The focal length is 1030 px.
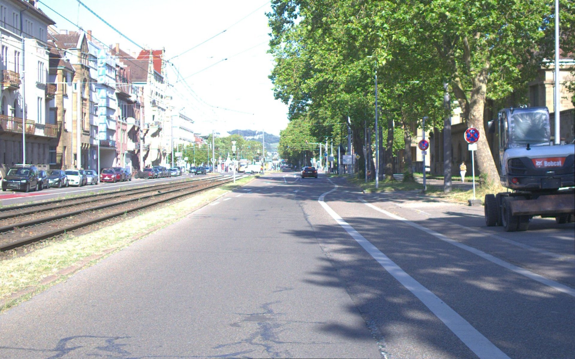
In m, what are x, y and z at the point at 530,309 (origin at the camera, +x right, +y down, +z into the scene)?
(2.70, 1.47, 11.33)

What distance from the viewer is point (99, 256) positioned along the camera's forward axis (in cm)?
1603

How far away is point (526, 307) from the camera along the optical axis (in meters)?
11.5

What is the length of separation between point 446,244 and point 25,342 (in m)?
13.6

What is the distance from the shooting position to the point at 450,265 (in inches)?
647

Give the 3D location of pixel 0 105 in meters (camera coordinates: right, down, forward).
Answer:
(-20.40, -5.02, 73.38)

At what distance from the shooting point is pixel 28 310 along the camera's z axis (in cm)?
1045

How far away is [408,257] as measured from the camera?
17.7 metres

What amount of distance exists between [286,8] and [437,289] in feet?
103

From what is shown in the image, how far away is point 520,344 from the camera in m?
9.07

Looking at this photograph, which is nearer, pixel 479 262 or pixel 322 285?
pixel 322 285

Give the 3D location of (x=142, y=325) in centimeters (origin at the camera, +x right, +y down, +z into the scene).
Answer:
(-135, 141, 967)

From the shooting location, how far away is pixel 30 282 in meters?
12.2

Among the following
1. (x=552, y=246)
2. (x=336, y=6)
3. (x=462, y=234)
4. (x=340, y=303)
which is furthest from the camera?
(x=336, y=6)

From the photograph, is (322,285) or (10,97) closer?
(322,285)

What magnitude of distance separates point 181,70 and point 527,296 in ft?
138

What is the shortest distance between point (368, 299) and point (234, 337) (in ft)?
9.63

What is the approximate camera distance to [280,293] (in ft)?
40.4

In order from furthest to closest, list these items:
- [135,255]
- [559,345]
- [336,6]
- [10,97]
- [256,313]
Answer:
[10,97], [336,6], [135,255], [256,313], [559,345]

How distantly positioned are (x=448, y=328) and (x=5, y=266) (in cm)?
707

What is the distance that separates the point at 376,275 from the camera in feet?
48.1

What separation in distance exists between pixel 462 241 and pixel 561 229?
2.87m
